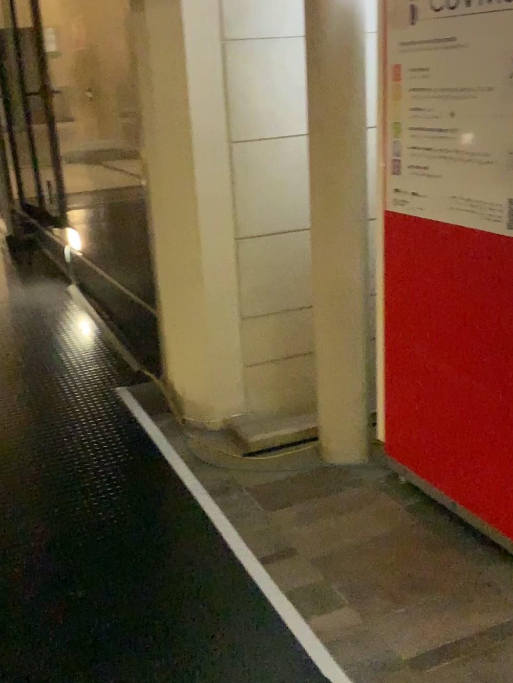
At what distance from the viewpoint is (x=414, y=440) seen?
2.99 meters

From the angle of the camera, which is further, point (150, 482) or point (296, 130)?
point (296, 130)

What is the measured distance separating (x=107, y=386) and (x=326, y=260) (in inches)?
52.9

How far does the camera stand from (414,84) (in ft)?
8.52

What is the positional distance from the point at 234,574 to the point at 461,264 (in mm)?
1191

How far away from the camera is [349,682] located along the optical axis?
6.92 feet

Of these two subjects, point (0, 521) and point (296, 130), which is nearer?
point (0, 521)

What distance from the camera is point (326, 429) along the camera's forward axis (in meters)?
3.29

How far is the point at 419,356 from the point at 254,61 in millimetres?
1407

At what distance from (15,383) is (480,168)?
7.98 ft

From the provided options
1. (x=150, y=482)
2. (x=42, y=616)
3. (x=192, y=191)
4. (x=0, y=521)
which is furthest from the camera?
(x=192, y=191)

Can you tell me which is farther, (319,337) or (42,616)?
(319,337)

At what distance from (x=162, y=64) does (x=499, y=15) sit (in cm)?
149

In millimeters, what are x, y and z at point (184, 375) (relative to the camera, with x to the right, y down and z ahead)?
(-325, 154, 3698)

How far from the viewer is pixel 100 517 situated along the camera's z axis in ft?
9.25

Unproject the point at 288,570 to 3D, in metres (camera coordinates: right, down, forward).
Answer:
(0.10, 0.74, 2.62)

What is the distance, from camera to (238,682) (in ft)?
6.86

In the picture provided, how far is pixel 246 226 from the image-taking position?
3.50m

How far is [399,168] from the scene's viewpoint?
2.77 metres

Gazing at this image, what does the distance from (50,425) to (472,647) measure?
1969 millimetres

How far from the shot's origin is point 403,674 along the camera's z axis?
2143mm

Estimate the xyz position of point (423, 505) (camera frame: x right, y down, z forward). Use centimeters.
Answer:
(60, 60, 296)

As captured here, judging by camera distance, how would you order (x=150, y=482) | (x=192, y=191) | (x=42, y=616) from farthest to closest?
(x=192, y=191) → (x=150, y=482) → (x=42, y=616)
